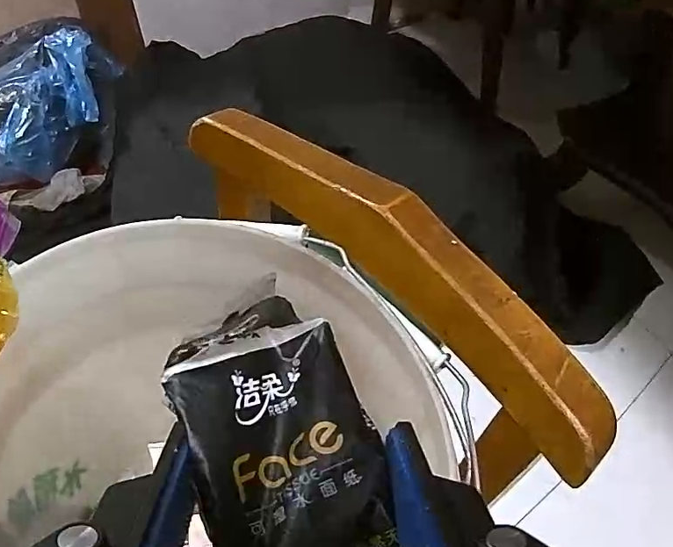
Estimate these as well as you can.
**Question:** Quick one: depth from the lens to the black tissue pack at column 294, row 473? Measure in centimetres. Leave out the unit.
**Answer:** 10.5

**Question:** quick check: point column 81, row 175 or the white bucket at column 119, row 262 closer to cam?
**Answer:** white bucket at column 119, row 262

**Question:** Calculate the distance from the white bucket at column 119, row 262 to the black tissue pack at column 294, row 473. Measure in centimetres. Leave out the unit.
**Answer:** 17.7

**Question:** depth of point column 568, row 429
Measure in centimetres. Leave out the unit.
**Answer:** 18.9

